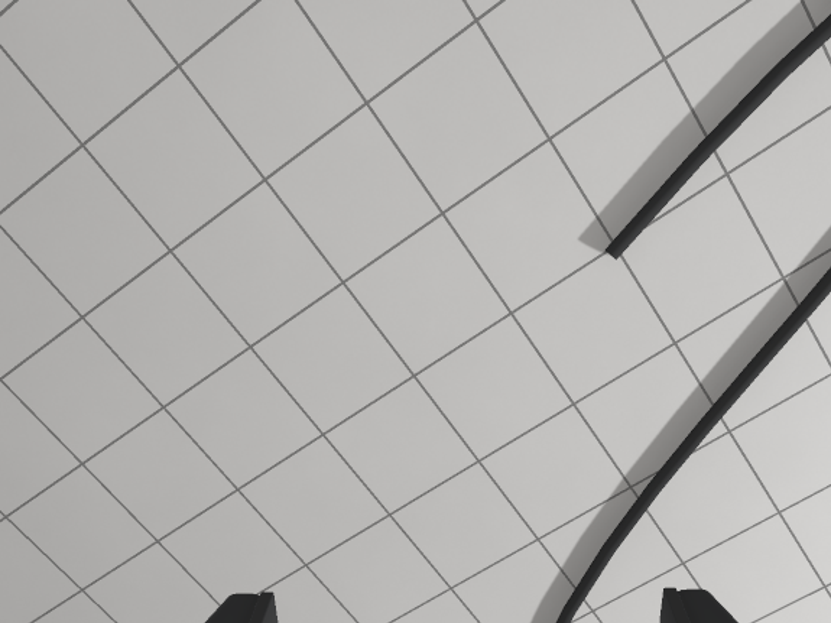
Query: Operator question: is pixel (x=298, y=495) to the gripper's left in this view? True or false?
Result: True.
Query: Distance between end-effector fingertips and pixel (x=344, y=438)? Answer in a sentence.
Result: From the fingertips, the distance to pixel (x=344, y=438) comes to 3 inches.
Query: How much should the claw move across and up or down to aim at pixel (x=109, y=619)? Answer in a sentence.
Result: The sideways and vertical offset from the gripper's axis to pixel (x=109, y=619) is 5 inches left and 3 inches down.
